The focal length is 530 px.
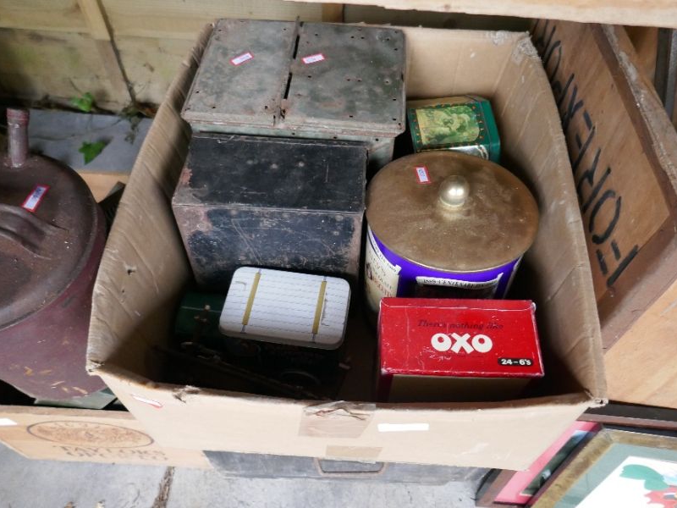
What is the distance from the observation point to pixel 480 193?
38.0 inches

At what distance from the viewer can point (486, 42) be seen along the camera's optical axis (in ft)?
3.89

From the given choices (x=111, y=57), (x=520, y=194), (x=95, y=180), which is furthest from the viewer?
(x=111, y=57)

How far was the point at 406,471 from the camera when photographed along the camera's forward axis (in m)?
1.18

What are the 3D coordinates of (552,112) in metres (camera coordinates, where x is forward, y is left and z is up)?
(1.01, -0.41, 0.27)

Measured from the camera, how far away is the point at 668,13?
58 centimetres

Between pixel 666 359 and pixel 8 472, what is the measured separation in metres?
1.56

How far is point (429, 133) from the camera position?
1126mm

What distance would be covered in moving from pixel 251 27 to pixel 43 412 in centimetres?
93

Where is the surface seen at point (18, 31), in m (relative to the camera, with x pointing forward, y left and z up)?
(1.80, 1.07, 0.74)

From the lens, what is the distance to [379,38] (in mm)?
1158

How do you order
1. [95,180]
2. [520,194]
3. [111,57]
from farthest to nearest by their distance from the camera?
[111,57], [95,180], [520,194]

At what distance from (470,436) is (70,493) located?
111 cm

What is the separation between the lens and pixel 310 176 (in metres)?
0.97

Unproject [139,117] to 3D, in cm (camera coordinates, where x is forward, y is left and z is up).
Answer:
(204, 76, 52)

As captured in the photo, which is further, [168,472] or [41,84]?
[41,84]

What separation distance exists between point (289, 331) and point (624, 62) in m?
0.74

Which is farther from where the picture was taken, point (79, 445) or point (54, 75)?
point (54, 75)

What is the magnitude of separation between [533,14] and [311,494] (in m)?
1.22

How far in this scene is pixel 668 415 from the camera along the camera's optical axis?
1.02m

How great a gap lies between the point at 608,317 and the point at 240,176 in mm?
667

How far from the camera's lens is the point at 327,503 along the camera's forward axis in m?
1.36

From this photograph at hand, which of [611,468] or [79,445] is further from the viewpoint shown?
[79,445]
